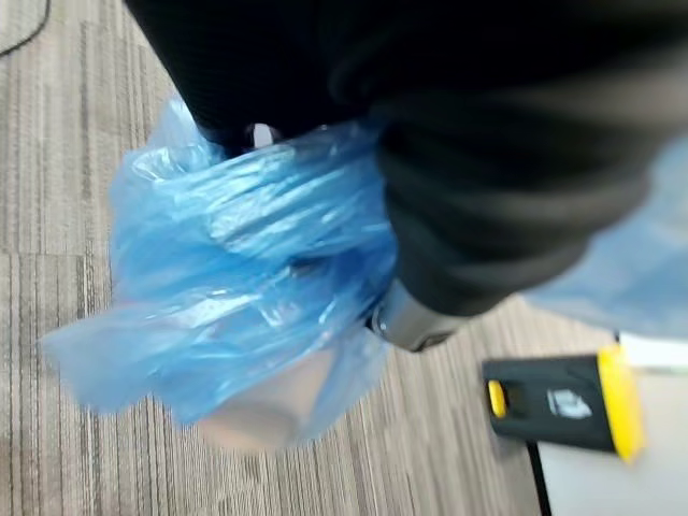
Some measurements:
(1) How far from the camera would you say point (596, 388) is?
Solution: ~45.1 inches.
(2) How far from the camera would you say point (399, 98) is?
Solution: ~2.1 inches.
(3) How far from the camera would you say point (535, 463) is?
Solution: ~48.9 inches.
(4) How far from the camera would you say point (94, 96) is?
Solution: ~20.6 inches.
(5) How far from the camera would you say point (165, 44) is?
Solution: ~2.8 inches.
